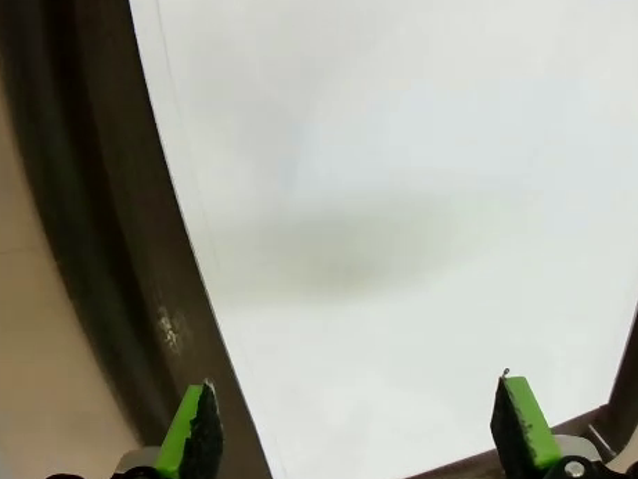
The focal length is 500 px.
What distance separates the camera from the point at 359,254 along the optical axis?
19.5 cm

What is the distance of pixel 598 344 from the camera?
0.26 m

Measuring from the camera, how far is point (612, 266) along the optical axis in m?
0.23

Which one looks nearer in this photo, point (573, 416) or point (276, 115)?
point (276, 115)

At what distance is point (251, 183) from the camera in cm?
17.2

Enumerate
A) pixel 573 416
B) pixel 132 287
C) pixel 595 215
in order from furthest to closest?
pixel 573 416 → pixel 595 215 → pixel 132 287

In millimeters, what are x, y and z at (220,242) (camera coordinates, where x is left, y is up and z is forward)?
(36, -1, 181)

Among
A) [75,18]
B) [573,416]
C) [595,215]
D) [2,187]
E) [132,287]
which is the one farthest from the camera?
[573,416]

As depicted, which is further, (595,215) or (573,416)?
(573,416)

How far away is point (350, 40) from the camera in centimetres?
15.3

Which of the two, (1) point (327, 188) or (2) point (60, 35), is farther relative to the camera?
(1) point (327, 188)

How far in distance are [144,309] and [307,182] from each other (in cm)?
8.1

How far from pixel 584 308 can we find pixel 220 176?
0.644 feet

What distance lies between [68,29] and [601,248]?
244 millimetres

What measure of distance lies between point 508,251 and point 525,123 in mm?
58

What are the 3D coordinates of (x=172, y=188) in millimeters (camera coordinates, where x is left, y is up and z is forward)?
(51, 18, 167)

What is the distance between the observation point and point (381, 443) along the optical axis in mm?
256

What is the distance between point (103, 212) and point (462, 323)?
0.533ft

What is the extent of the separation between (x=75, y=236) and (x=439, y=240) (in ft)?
0.46

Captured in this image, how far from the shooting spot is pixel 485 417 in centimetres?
26.5

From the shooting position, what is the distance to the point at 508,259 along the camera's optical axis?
0.21 metres

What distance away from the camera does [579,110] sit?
7.09 inches

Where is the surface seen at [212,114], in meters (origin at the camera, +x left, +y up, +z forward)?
(0.035, 0.041, 0.157)
